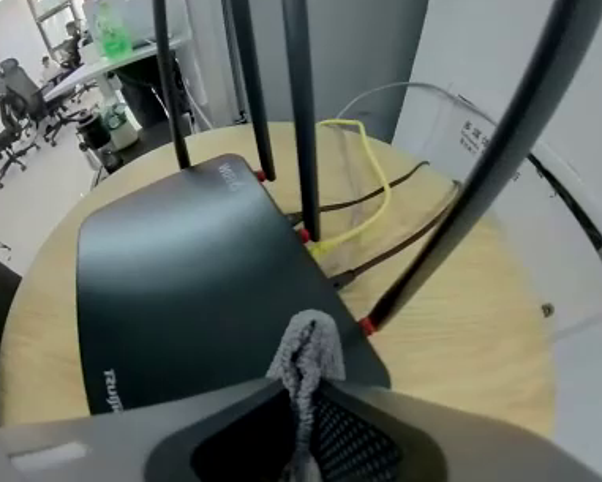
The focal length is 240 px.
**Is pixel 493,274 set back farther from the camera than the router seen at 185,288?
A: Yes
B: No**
A

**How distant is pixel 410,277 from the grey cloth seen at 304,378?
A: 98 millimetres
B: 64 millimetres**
B

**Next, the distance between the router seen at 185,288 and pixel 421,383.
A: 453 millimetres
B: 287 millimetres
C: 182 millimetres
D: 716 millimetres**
C

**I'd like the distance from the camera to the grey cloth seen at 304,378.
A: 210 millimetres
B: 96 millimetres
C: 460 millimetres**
B

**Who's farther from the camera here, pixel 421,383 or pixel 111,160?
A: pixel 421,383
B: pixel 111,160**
B

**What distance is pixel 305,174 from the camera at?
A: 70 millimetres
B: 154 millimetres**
B

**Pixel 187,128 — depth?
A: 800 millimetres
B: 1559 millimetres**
A

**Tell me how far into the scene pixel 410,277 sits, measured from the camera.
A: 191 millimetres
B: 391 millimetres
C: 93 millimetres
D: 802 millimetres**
C

